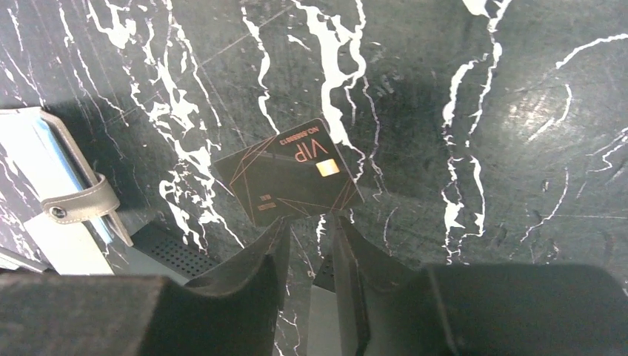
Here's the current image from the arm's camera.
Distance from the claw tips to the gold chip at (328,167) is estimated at 3.6 centimetres.
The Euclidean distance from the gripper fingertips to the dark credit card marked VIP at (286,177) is 4.6 centimetres.
